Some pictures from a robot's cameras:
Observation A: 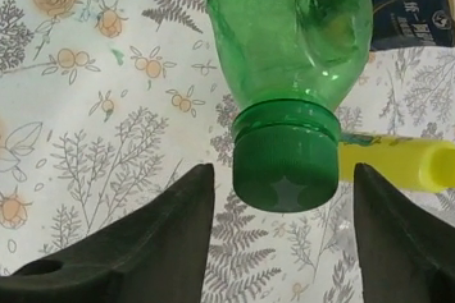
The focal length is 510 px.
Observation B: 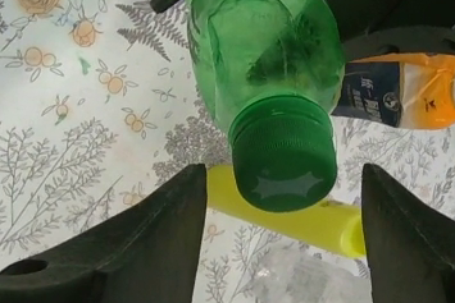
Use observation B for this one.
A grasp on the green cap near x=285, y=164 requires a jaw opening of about 3 centimeters.
